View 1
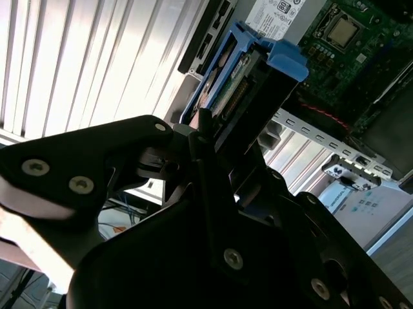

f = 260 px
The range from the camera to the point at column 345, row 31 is 38.3 centimetres.
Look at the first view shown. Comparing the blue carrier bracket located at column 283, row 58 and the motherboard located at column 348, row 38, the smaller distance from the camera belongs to the blue carrier bracket.
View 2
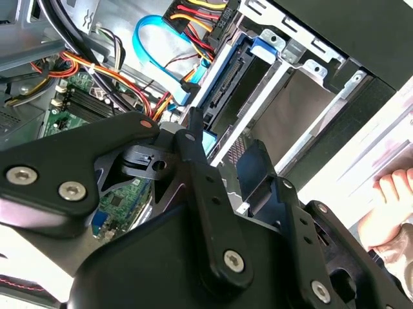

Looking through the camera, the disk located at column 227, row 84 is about 18.1 centimetres away.
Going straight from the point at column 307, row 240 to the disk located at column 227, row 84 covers 12.4 centimetres.
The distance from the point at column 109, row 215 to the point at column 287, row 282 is 41.3 centimetres.
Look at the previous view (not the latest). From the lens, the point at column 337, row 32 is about 38.3 centimetres away.
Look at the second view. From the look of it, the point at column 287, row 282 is 7.2 centimetres from the camera.
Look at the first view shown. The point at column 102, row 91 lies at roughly 46.1 centimetres from the camera.
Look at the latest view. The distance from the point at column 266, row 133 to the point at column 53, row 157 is 25.9 centimetres.
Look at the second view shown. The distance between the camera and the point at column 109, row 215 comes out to 43.4 centimetres.
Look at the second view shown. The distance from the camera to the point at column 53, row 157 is 7.1 centimetres.
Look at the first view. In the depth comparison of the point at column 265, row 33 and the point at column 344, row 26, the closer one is the point at column 265, row 33.
